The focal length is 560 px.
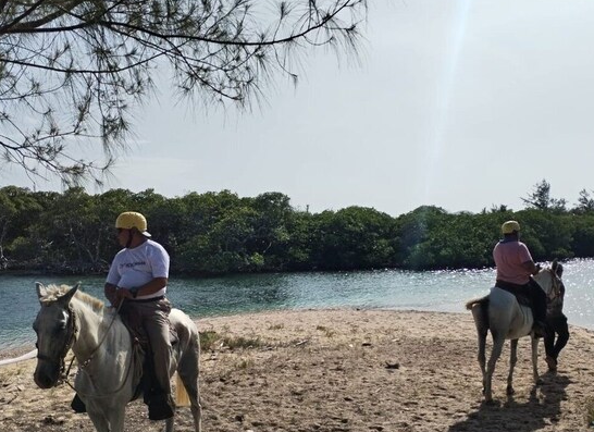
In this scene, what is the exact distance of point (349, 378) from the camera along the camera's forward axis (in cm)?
857

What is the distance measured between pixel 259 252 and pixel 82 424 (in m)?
37.6

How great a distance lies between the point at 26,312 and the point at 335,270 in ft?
81.9

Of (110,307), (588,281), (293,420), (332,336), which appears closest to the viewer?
(110,307)

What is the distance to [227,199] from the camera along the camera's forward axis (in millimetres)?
49432

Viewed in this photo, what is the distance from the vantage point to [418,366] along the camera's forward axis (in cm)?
950

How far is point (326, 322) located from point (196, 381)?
1067 centimetres

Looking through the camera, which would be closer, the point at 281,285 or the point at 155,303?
the point at 155,303

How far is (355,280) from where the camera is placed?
3594cm

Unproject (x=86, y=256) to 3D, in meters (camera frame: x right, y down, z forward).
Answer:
(-16.89, 3.29, 45.90)

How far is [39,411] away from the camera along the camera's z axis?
7.25 metres

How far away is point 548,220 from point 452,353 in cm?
4282

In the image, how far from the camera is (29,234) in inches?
1925

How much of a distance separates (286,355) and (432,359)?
2.77 m

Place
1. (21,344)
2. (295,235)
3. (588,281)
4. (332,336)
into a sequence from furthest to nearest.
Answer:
(295,235) > (588,281) > (21,344) > (332,336)

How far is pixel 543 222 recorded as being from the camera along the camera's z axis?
159ft

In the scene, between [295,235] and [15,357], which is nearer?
[15,357]

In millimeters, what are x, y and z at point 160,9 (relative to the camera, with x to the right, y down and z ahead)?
(-1049, -1594, 4461)

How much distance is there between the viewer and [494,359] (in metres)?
6.90

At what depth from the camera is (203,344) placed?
1162 centimetres

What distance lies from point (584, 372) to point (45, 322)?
27.7 feet

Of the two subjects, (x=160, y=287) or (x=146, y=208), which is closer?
(x=160, y=287)

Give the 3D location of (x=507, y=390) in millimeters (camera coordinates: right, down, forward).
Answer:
(2839, 2349, 7279)
